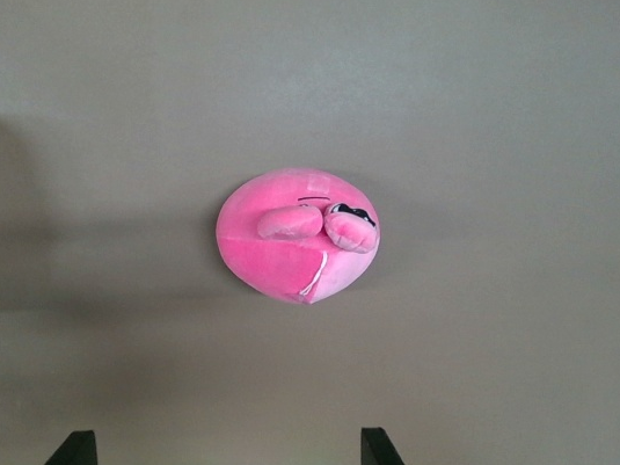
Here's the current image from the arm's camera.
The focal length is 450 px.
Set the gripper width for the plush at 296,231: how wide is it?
Roughly 17.5 centimetres.

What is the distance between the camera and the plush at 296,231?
Its depth is about 40.5 centimetres.

